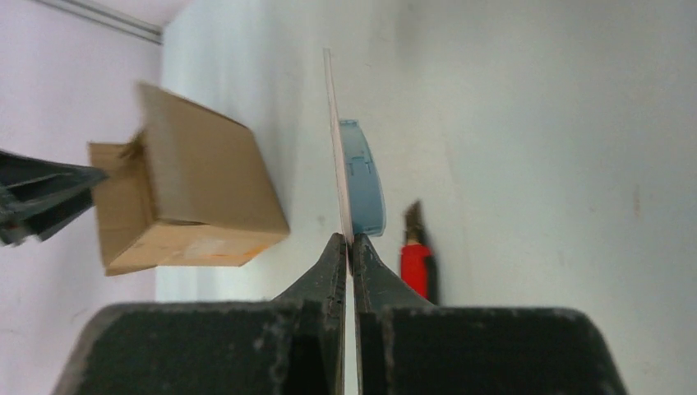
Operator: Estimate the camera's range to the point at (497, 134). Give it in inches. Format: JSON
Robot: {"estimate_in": 10.9}
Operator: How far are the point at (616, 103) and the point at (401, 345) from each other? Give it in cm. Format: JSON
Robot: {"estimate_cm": 26.6}
